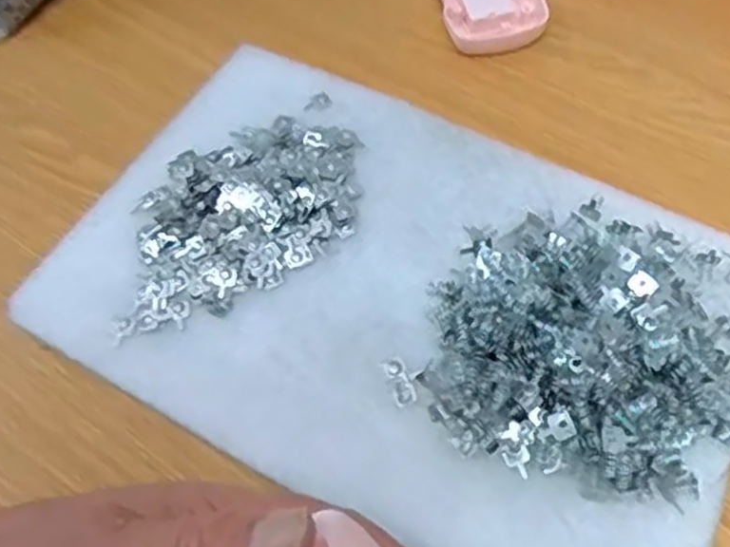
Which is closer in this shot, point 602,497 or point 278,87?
point 602,497

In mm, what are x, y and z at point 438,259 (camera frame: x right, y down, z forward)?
(33, -6, 338)

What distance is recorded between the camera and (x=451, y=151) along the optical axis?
0.37m

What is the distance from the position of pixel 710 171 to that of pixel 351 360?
0.20m

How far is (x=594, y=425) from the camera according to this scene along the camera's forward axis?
10.98 inches

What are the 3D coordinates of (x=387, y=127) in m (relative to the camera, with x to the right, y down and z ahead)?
(0.011, -0.075, 0.378)

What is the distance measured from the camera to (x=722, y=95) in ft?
1.22

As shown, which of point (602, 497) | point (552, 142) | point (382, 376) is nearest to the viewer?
point (602, 497)

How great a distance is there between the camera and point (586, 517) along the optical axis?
0.28 metres

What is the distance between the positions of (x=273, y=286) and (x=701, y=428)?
188mm

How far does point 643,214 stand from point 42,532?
0.870 feet

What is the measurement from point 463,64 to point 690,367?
200mm

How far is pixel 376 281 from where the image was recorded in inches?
13.25

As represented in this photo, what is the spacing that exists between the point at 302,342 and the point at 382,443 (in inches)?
2.27

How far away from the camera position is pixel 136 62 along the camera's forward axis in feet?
1.44

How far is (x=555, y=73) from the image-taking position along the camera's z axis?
386 mm

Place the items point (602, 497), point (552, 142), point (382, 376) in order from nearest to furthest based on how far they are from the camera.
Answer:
1. point (602, 497)
2. point (382, 376)
3. point (552, 142)

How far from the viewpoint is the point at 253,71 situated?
1.303ft

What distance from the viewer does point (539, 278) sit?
30.1 cm

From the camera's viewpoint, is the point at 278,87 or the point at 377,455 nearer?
the point at 377,455

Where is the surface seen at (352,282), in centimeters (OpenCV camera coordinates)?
(-0.6, 0.4, 33.9)

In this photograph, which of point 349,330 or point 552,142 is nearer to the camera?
point 349,330

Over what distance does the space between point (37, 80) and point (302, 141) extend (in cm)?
16.2
